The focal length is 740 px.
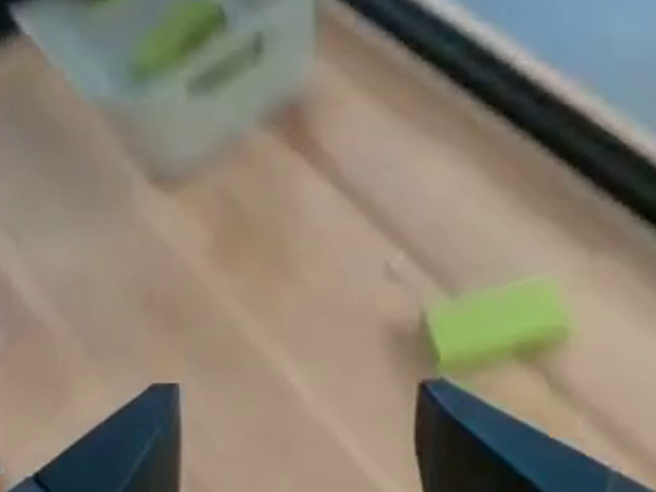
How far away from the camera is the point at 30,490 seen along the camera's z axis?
68 millimetres

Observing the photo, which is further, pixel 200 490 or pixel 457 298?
pixel 457 298

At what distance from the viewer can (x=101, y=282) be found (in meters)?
0.391

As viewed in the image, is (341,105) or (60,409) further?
(341,105)

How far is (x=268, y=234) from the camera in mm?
399

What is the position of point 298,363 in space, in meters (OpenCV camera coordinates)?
(-0.015, 0.058, 0.361)

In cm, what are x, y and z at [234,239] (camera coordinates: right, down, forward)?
(-5.2, -0.3, 40.0)

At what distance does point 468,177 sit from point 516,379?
11.5 centimetres

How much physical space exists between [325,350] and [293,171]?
111 mm

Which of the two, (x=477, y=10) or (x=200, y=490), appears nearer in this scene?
(x=200, y=490)

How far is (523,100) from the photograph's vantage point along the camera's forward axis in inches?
16.20

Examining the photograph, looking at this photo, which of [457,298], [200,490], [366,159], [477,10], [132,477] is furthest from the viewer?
[477,10]

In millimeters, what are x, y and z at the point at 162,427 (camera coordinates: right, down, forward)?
(-20, 22, 87)

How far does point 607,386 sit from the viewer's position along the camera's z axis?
0.347m

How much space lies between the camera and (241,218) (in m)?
0.405

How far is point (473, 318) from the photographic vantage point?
0.349 meters

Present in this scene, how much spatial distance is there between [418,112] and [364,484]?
213 mm

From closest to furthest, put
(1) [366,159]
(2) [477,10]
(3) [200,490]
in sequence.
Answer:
(3) [200,490]
(1) [366,159]
(2) [477,10]

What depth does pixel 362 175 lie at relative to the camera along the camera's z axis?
415 mm

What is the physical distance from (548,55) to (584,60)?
0.069 metres

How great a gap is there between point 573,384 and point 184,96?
0.231 metres

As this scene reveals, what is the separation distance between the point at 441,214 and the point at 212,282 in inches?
4.96

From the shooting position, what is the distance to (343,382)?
1.165 feet
